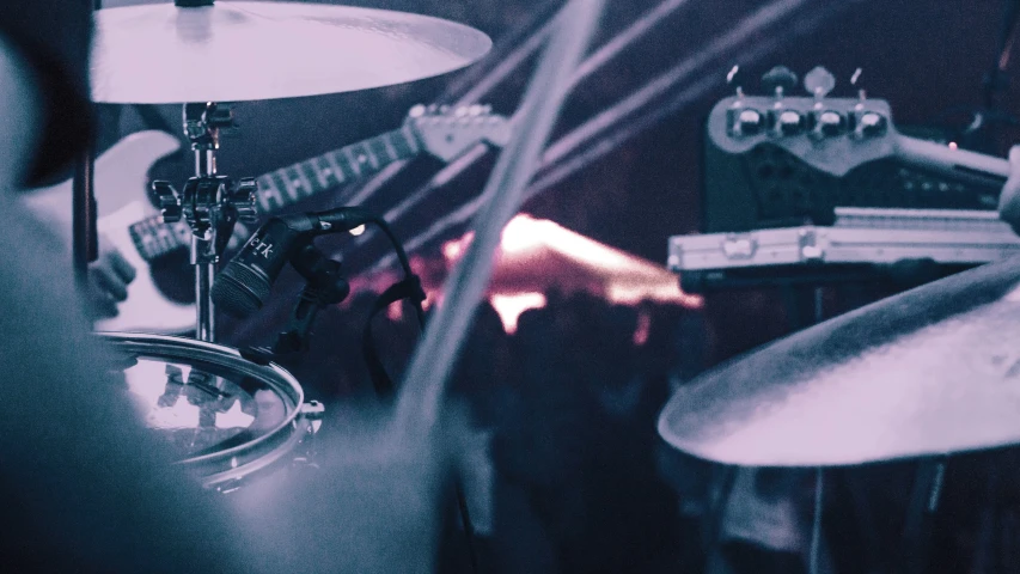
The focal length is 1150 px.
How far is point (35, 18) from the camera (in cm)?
78.6
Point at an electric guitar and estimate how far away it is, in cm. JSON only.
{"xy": [273, 195], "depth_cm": 201.9}
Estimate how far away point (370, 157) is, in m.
2.042
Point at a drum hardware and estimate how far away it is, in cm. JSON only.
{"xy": [207, 206], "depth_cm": 145.1}
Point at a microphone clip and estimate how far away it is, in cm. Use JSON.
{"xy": [311, 297], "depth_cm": 136.0}
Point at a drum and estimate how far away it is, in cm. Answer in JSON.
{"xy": [217, 407], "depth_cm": 130.1}
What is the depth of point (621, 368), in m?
2.196
